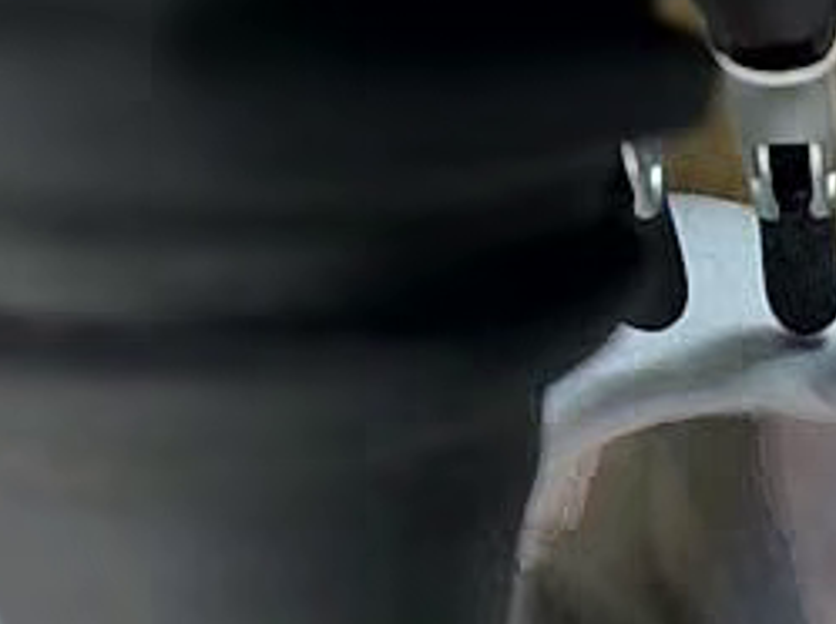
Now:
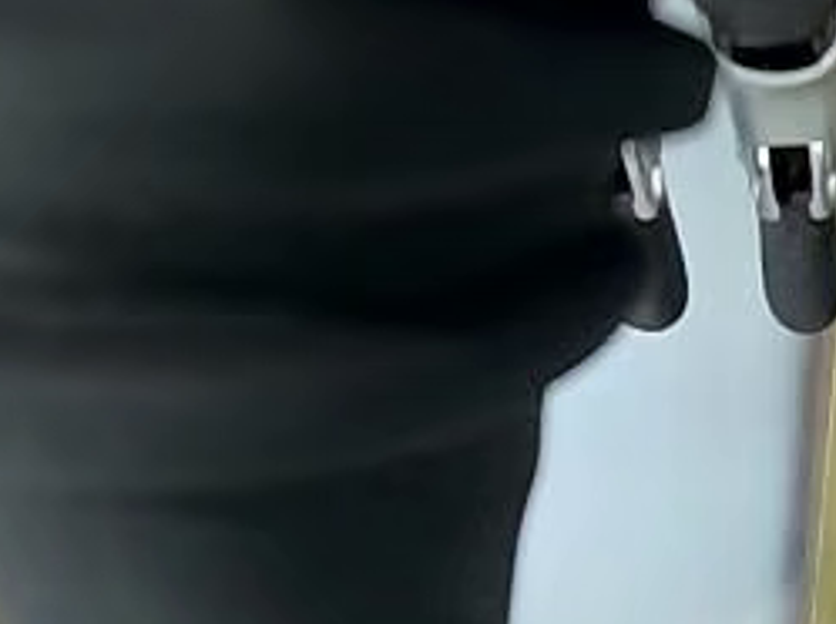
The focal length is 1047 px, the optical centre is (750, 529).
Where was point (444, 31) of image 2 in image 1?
on the gripper
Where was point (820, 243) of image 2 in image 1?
on the gripper
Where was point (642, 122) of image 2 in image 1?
on the gripper
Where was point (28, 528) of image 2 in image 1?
on the gripper
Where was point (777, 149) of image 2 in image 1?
on the gripper
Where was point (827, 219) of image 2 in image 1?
on the gripper
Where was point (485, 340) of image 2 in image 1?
on the gripper
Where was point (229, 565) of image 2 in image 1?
on the gripper
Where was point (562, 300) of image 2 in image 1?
on the gripper
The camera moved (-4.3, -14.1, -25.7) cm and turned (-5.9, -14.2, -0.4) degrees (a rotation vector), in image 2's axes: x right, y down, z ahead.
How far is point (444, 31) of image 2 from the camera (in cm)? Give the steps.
Match in image 1: it moves with the camera, so can't triangulate
Depth by eye ≈ 4.4 cm
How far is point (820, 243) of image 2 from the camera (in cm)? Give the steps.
Match in image 1: it moves with the camera, so can't triangulate
Depth by eye ≈ 16.3 cm
